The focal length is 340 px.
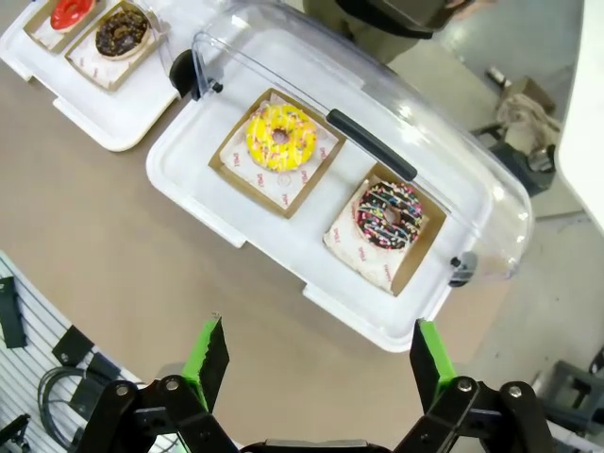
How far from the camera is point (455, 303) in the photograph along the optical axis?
494mm

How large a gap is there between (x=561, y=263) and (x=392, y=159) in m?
1.875

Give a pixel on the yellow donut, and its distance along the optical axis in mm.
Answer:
(280, 137), 461 mm

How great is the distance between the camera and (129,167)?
440 mm

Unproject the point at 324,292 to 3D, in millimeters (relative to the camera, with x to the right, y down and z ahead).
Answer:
(28, 74, 441)

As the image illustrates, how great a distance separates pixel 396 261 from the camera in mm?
476

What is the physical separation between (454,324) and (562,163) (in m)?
0.453

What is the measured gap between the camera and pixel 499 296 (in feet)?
1.674

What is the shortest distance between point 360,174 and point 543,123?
1.125 meters

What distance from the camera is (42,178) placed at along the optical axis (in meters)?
0.419

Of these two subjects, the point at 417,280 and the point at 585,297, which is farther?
the point at 585,297

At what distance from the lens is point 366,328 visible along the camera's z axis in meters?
0.449

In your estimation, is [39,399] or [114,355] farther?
[39,399]

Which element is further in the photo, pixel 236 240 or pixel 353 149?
pixel 353 149

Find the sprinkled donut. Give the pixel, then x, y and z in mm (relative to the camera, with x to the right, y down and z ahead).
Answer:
(390, 215), at (120, -27, 459)

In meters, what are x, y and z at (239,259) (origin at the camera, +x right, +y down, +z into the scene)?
(-0.085, 0.032, 0.453)

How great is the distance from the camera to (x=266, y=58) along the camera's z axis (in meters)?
0.294

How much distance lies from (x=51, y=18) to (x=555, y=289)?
226.9cm

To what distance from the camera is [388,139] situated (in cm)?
29.4
